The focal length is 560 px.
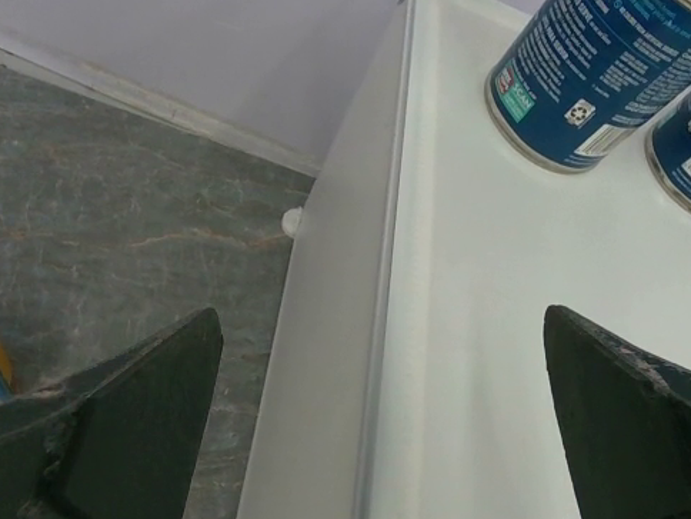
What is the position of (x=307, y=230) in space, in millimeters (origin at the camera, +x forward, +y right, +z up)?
(494, -32, 25)

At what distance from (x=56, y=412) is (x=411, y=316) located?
0.490 ft

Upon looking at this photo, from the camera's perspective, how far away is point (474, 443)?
0.204 metres

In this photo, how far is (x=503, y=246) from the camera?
10.25 inches

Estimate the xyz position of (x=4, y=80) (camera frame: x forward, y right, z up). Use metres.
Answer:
(0.578, -0.341, 0.179)

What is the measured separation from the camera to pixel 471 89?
31.2 centimetres

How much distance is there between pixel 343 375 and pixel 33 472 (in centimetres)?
17.1

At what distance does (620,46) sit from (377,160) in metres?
0.127

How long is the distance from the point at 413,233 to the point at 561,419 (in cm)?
12.4

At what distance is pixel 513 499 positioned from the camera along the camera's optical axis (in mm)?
198

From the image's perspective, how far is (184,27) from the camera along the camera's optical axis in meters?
0.534

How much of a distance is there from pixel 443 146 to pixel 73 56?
487 mm

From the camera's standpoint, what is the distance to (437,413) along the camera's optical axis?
20.4 centimetres

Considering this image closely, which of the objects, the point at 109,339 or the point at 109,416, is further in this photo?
the point at 109,339

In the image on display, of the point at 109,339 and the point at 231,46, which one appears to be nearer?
the point at 109,339

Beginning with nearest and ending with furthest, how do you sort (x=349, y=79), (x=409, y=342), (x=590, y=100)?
(x=409, y=342) → (x=590, y=100) → (x=349, y=79)

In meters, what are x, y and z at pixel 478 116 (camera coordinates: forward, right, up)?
(0.302, 0.074, 0.079)

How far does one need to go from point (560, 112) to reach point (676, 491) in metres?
0.235

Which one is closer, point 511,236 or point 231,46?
point 511,236

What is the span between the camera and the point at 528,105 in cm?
28.5

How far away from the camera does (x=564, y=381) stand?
126 mm

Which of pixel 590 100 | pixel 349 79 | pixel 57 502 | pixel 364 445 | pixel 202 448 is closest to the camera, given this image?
pixel 57 502

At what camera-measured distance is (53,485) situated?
8.2 centimetres
